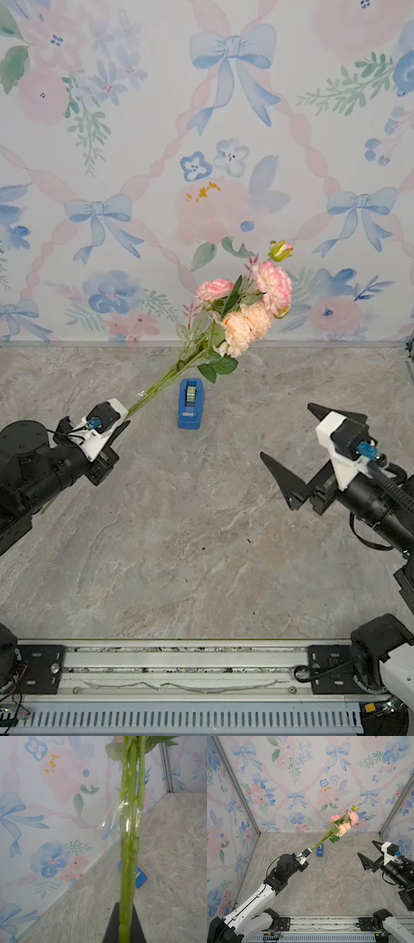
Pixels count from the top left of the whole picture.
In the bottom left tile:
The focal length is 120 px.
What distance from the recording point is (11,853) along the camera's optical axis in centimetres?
46.8

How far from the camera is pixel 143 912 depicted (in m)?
0.33

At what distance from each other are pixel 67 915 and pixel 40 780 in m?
0.47

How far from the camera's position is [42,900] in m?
0.56

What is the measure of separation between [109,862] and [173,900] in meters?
0.30

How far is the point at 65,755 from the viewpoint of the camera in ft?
1.52

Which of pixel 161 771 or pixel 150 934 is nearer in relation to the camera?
pixel 150 934

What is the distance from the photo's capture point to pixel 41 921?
522 millimetres

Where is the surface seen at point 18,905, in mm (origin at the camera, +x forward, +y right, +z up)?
(518, -326, -242)

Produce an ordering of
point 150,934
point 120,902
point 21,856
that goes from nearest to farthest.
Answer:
point 120,902
point 150,934
point 21,856

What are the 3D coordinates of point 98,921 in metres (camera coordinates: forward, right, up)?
(0.386, -0.015, -0.253)

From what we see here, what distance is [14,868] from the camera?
0.48 metres

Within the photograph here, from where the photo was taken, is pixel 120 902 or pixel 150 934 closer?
pixel 120 902

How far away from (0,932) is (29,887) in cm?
17.9

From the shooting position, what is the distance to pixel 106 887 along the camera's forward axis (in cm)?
46.2

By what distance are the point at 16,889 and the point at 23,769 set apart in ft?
1.32

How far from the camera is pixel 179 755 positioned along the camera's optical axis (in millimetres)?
595
